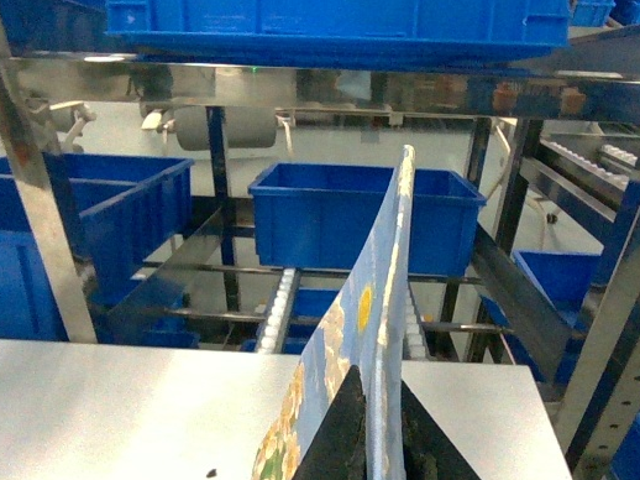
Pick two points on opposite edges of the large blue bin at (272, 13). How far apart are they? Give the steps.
Real span ≈ 39.6 cm
Edge pixels: (109, 13), (568, 13)
Span in the image = 568 − 109 = 459 px
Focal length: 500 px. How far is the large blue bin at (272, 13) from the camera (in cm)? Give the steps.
Distance from the camera = focal length × real span ÷ span in the image = 500 × 39.6 ÷ 459 = 43.1 cm
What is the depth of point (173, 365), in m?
0.602
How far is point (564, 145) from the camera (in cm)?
122.2
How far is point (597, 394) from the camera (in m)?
0.689
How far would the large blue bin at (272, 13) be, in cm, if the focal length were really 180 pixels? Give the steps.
Distance from the camera = focal length × real span ÷ span in the image = 180 × 39.6 ÷ 459 = 15.5 cm
